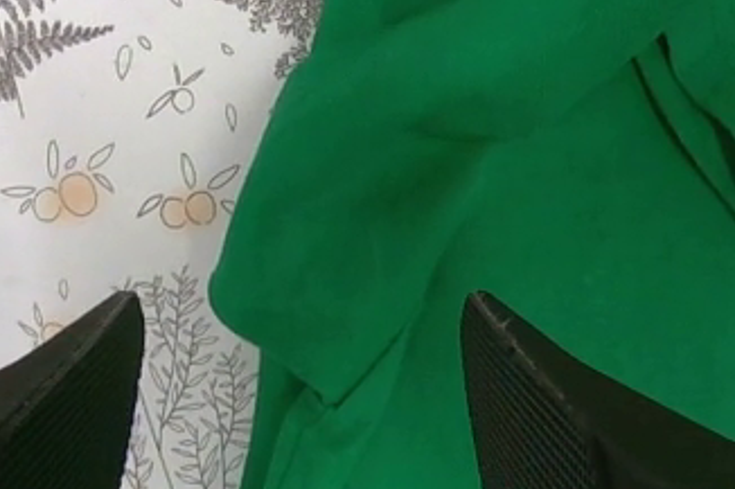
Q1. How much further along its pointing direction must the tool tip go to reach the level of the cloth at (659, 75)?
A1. roughly 9.9 cm

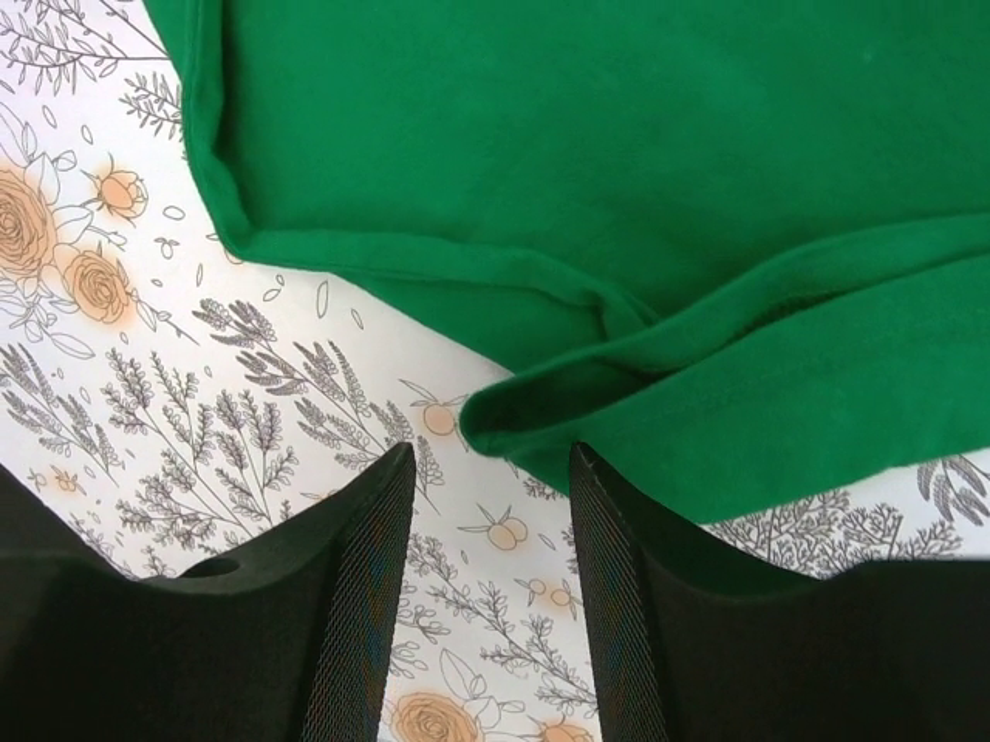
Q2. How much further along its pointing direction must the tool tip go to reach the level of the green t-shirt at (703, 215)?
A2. roughly 5.4 cm

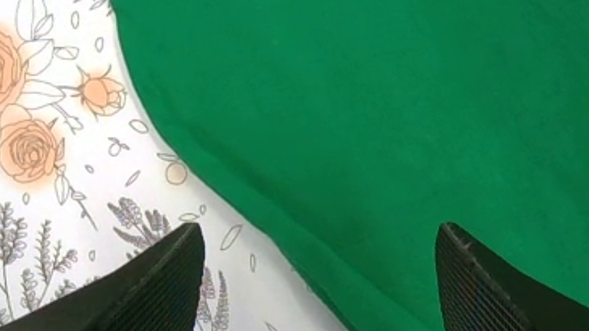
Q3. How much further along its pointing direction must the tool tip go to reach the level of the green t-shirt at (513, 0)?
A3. roughly 13.4 cm

